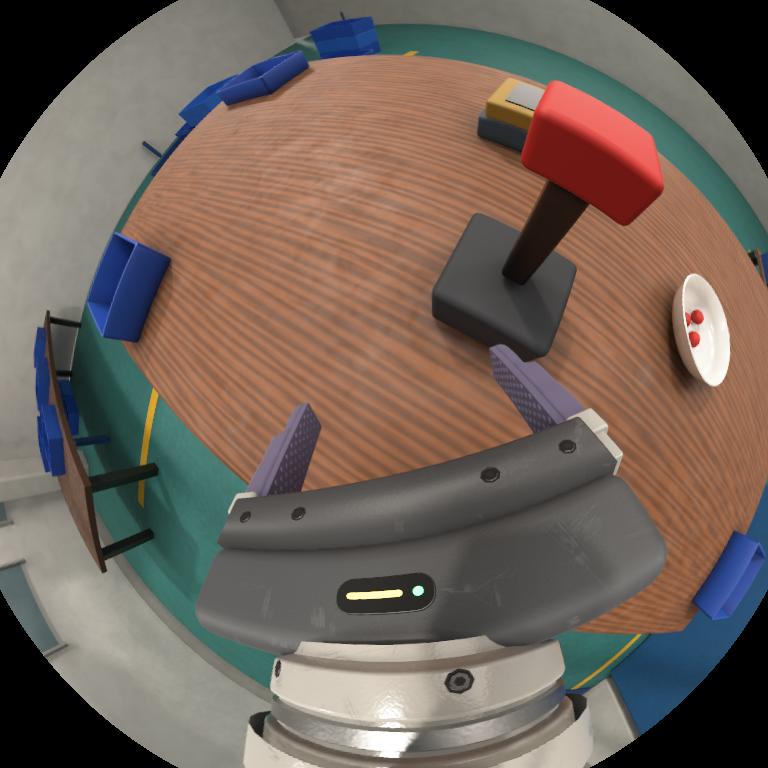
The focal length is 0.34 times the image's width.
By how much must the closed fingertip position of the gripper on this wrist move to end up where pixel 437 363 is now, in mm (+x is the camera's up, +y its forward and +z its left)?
(26, 134, -50)

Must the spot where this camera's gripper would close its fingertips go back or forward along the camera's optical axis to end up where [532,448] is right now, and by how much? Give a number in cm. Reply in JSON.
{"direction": "back", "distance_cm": 9.7}

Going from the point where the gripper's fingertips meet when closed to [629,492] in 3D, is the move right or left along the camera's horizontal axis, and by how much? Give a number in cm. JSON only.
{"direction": "right", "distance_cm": 4.0}

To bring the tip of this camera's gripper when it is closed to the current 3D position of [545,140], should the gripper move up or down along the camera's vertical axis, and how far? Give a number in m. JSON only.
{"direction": "up", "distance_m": 0.092}

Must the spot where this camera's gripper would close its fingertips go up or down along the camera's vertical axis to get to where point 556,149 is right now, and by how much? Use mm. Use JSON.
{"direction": "up", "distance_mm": 90}

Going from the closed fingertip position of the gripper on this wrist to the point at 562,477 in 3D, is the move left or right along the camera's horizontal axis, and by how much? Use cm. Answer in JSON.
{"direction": "right", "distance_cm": 2.9}

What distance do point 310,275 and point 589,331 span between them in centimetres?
36.7

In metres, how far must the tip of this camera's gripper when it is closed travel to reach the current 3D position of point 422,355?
0.145

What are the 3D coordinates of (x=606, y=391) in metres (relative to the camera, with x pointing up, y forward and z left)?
(-0.009, 0.247, -0.279)

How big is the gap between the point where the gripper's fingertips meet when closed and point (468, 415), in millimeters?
155

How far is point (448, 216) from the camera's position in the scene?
287mm

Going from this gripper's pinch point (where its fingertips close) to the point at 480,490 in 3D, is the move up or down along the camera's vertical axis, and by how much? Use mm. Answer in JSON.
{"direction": "down", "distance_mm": 20}

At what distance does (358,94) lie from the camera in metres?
0.322

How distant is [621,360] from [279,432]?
0.461 metres

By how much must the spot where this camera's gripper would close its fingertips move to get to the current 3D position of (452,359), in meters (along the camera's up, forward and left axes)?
(0.031, 0.131, -0.066)

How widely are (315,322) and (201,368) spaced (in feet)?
0.704

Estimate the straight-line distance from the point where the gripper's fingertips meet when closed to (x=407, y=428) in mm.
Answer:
146

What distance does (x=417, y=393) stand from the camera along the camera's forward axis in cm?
28.9

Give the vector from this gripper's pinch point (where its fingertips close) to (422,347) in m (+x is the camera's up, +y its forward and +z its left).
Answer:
(0.044, 0.137, -0.034)

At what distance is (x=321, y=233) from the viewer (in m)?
0.317
